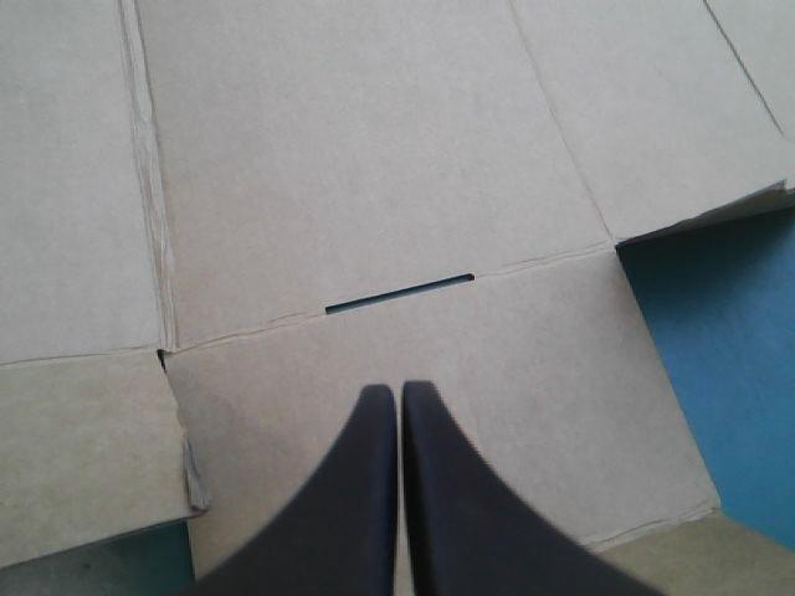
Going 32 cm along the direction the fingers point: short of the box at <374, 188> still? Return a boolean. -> false
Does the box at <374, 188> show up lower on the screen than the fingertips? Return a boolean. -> false
